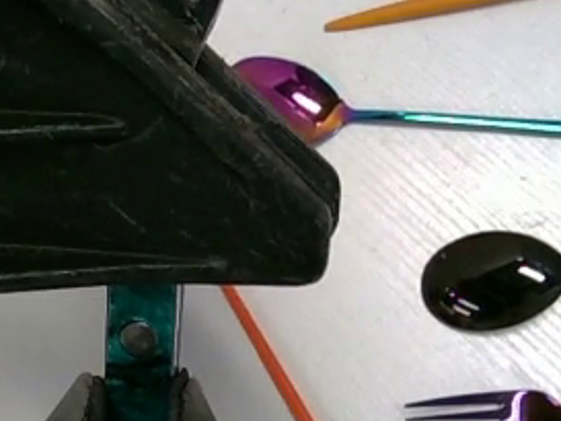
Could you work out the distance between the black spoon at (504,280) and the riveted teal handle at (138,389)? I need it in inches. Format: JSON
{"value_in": 9.1}

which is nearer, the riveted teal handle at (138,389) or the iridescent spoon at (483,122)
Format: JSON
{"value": "riveted teal handle"}

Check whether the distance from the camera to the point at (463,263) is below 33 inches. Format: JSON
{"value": true}

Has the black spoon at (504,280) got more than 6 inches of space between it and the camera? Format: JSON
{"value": true}

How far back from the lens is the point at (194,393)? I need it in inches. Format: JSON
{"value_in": 5.2}

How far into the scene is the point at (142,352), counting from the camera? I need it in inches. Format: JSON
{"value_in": 5.0}

